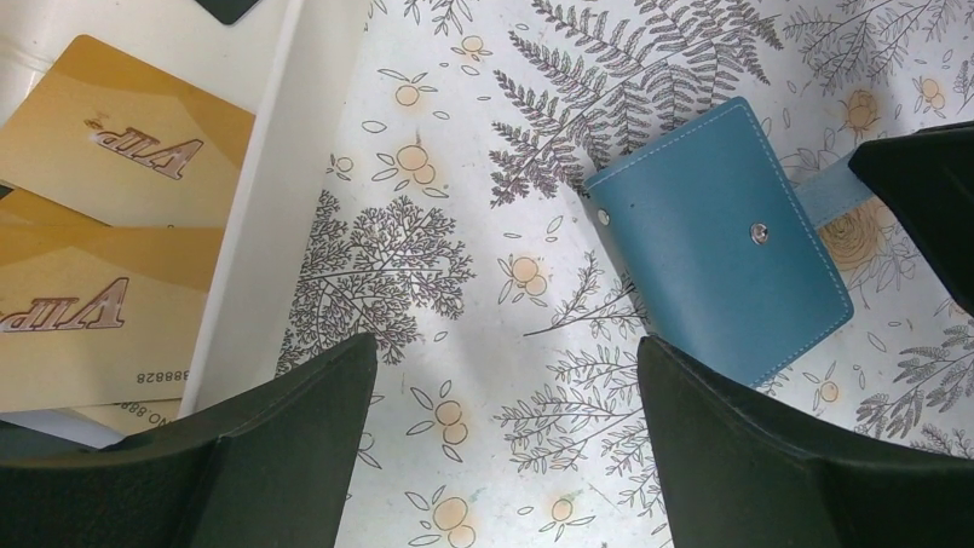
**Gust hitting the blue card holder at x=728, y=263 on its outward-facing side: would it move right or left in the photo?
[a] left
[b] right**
[a] left

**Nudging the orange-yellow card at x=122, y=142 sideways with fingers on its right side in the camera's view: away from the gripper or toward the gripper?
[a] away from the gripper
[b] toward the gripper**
[a] away from the gripper

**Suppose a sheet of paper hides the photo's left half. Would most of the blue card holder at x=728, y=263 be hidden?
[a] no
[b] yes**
[a] no

